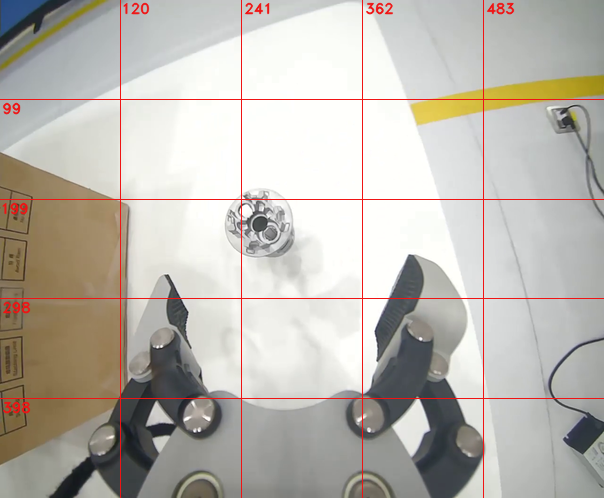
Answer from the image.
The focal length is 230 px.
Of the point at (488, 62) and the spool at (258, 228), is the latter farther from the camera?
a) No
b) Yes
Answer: a)
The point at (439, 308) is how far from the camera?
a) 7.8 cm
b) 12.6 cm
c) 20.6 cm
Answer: a)
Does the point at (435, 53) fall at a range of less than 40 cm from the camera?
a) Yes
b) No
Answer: b)
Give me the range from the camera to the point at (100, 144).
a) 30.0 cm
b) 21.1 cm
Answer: a)
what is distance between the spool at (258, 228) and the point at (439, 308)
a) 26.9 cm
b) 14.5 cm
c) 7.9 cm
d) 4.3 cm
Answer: b)
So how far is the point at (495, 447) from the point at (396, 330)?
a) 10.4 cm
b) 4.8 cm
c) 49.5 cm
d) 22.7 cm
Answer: d)
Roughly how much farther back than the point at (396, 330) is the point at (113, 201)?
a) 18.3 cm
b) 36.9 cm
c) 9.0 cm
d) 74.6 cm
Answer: a)
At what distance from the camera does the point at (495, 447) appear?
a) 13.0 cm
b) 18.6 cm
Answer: b)
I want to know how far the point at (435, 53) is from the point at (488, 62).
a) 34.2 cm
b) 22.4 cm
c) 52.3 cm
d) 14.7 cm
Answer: b)
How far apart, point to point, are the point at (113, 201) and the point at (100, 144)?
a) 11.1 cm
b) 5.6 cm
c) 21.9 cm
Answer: a)
